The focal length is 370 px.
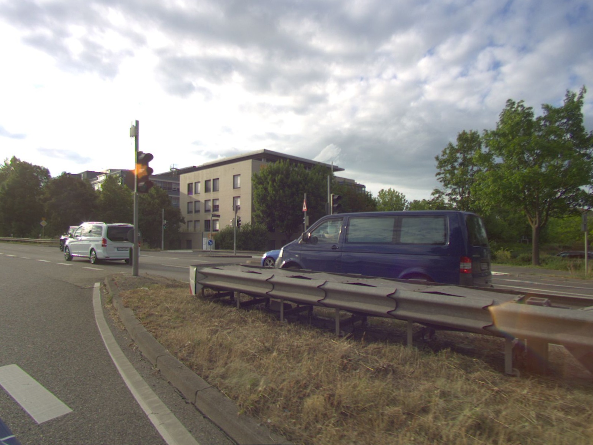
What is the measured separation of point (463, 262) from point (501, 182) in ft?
64.6

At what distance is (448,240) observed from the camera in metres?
6.85

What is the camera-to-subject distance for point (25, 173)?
56069 millimetres

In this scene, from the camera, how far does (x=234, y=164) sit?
67.2 m

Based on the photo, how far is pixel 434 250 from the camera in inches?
268

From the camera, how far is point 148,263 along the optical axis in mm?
19184

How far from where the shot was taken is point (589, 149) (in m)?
24.9

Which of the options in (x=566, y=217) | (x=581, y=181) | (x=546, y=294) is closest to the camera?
(x=546, y=294)

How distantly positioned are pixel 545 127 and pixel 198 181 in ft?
177

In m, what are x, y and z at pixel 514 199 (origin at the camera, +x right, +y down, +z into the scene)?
(14.03, -1.44, 25.01)

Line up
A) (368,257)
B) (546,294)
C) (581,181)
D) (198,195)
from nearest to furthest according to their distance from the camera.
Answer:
1. (546,294)
2. (368,257)
3. (581,181)
4. (198,195)

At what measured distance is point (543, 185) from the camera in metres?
21.9

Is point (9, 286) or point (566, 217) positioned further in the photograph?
point (566, 217)

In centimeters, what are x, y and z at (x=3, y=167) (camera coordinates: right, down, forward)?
(-4994, -903, 5959)

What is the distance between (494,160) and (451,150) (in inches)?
434

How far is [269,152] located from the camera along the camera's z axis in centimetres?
6279

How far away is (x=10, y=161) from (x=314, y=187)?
53.1 metres

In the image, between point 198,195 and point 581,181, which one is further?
point 198,195

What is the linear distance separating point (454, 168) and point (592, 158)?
46.9ft

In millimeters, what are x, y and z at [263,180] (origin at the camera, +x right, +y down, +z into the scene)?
(-4740, -5840, 51876)

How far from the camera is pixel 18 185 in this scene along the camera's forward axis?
54.6 meters

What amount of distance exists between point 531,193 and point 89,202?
45907 millimetres

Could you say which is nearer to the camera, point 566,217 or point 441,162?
point 566,217
